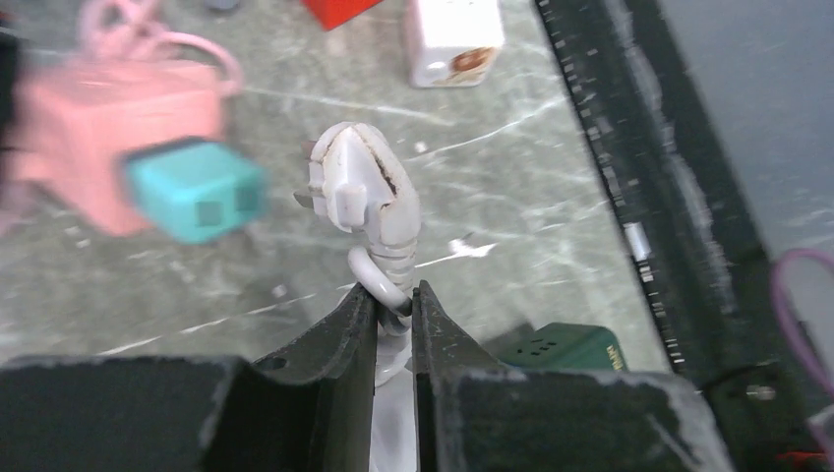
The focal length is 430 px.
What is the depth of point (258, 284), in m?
0.274
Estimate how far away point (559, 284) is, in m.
0.314
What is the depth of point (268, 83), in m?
0.303
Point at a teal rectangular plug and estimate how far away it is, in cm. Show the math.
Position in the image: (198, 186)
Opposite edges: (136, 205), (265, 173)
Apparent size = sqrt((265 - 136)^2 + (205 - 173)^2) = 133 px
True size ≈ 5.5 cm
Distance = focal length * true size / apparent size = 430 * 5.5 / 133 = 17.8 cm
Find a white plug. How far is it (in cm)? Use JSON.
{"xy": [452, 27], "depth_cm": 27.6}
